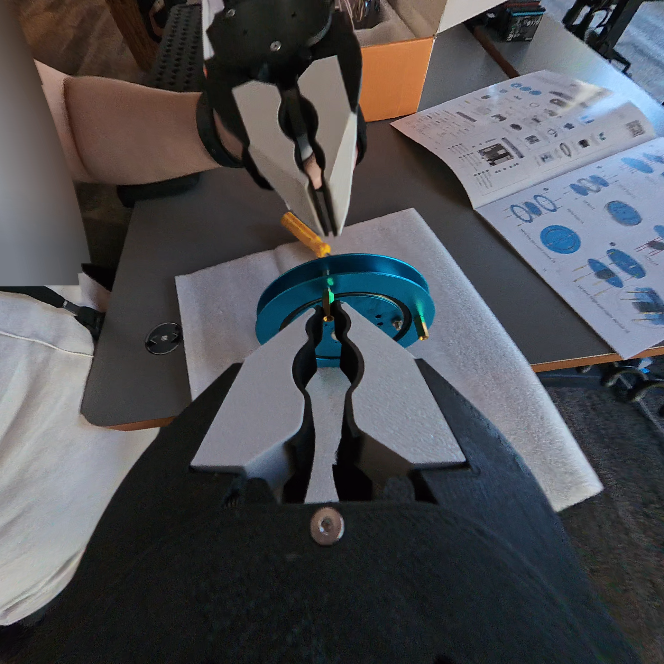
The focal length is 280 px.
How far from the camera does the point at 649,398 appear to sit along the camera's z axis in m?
0.928

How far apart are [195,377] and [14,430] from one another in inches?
4.81

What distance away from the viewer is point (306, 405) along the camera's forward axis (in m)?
0.079

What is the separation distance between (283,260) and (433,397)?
256 millimetres

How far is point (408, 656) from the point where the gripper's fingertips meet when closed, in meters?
0.130

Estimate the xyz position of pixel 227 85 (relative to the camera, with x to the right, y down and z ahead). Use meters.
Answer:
(-0.061, -0.143, 0.162)

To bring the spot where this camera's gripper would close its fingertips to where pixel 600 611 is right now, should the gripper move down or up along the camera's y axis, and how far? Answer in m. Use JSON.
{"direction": "down", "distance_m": 0.057}

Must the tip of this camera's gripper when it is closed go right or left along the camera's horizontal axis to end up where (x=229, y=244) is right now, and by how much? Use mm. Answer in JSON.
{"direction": "left", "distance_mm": 115}

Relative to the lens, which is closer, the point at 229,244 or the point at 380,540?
the point at 380,540

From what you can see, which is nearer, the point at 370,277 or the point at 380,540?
the point at 380,540

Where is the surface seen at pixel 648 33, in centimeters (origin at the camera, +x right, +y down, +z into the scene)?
(231.5, -218.8, 203.9)

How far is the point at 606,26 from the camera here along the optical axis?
131.8cm

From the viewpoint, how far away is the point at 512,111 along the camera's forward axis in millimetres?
387

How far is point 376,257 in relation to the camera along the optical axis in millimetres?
149

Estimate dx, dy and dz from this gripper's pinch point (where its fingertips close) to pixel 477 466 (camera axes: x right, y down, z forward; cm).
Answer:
(3.5, 4.4, -9.0)

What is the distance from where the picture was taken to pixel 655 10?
2203 millimetres

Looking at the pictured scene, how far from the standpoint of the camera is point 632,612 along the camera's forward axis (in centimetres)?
69.0

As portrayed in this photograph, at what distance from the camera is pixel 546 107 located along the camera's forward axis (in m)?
0.385

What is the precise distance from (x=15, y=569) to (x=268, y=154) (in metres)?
0.363

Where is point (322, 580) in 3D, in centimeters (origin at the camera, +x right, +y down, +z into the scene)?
(-0.1, 3.9, 4.4)

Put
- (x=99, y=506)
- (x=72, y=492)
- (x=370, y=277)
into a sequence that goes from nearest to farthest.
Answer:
(x=370, y=277) < (x=72, y=492) < (x=99, y=506)

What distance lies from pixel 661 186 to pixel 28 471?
673 millimetres

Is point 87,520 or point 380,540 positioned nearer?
point 380,540

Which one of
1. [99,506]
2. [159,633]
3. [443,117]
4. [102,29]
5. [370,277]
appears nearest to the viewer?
[159,633]

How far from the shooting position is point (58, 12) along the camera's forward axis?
2.662 metres

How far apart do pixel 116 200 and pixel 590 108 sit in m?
0.906

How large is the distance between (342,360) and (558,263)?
0.306 m
